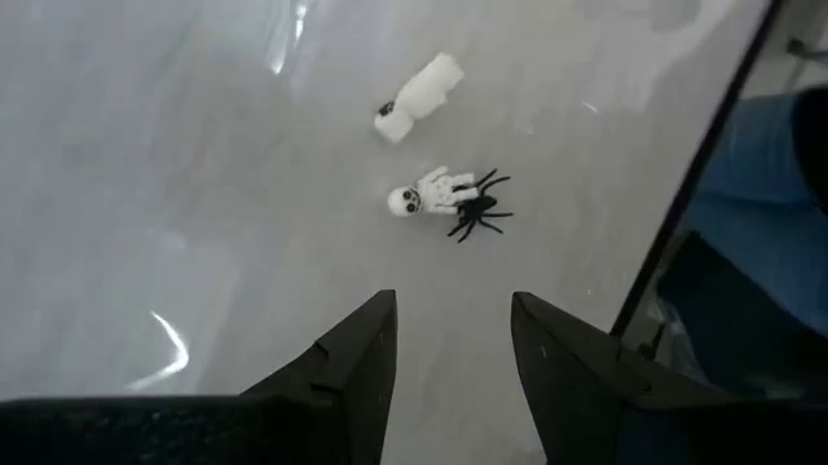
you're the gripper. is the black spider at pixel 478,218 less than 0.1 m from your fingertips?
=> yes
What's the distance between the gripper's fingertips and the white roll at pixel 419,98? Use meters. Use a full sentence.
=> The white roll at pixel 419,98 sits 0.076 m from the gripper's fingertips.
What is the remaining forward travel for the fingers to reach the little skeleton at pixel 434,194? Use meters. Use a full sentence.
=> Projected onto the approach axis, the distance from the fingertips to the little skeleton at pixel 434,194 comes to 0.066 m.
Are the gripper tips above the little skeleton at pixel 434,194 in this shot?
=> No.
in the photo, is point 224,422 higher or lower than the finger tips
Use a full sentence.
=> Point 224,422 is lower in the photo.
